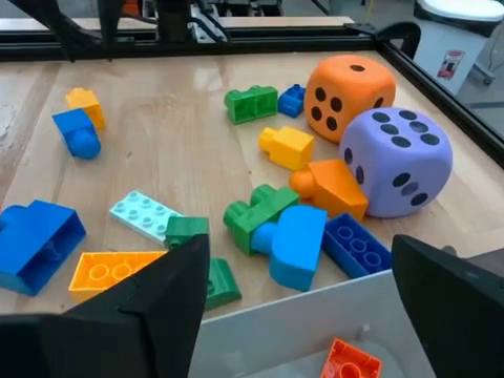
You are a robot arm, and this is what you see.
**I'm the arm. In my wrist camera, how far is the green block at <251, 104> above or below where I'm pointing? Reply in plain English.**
Target offset 0.7 centimeters up.

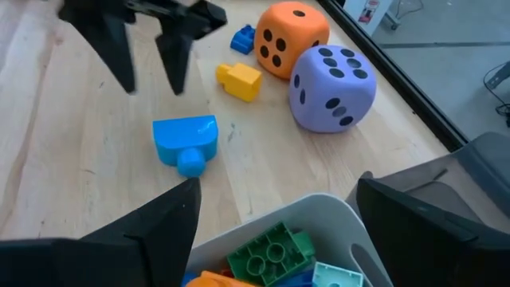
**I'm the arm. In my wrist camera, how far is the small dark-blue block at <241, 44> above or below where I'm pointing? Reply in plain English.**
Target offset 6.2 centimeters up.

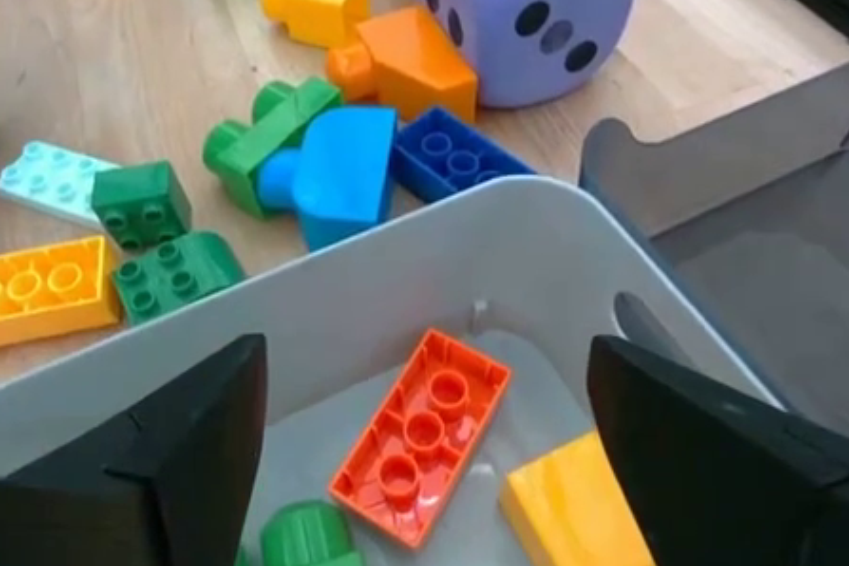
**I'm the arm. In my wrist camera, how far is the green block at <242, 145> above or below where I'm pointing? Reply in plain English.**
Target offset 0.8 centimeters up.

